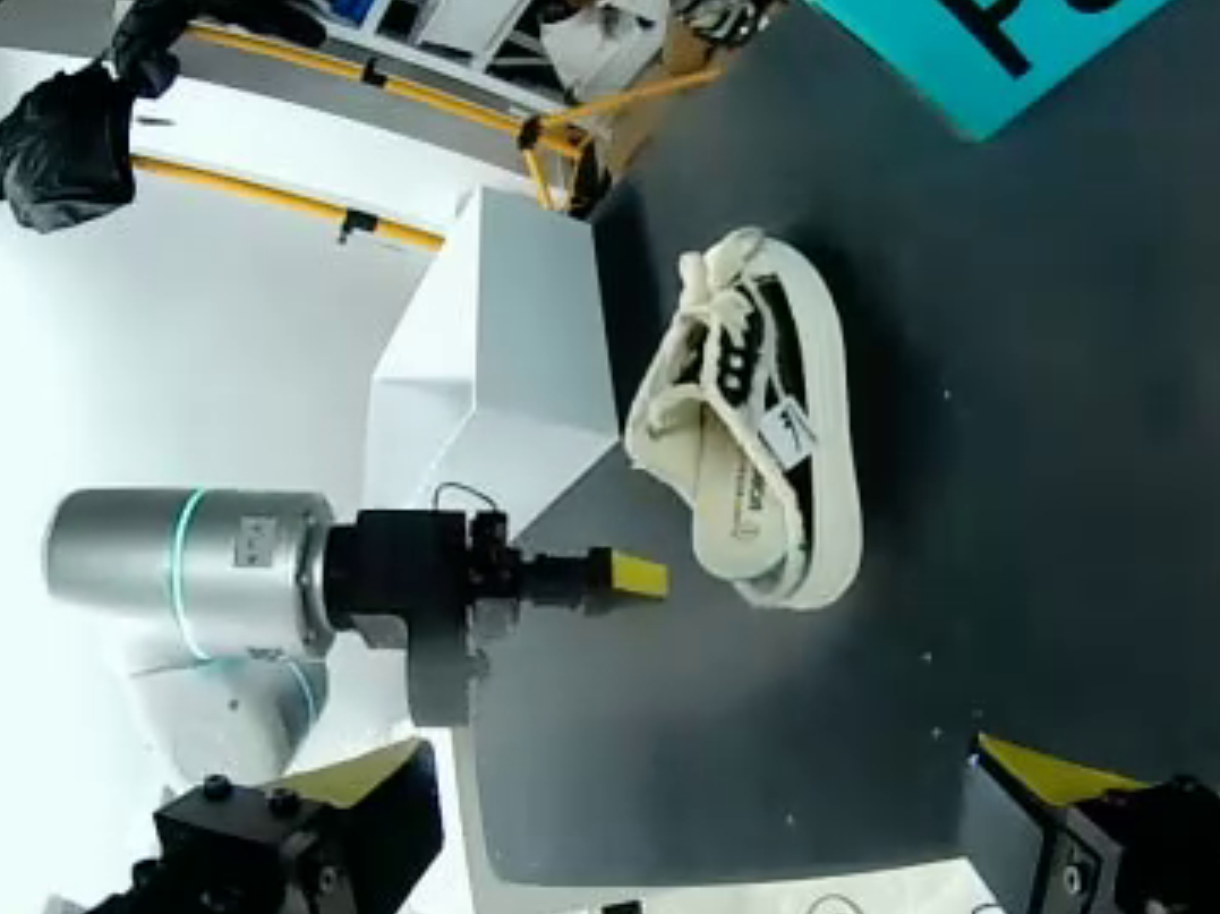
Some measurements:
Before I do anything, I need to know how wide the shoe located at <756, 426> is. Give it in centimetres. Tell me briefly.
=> From the image, the width of the shoe located at <756, 426> is estimated at 13.8 cm.
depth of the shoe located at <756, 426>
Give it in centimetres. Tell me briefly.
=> The shoe located at <756, 426> is at a depth of 39.2 cm.
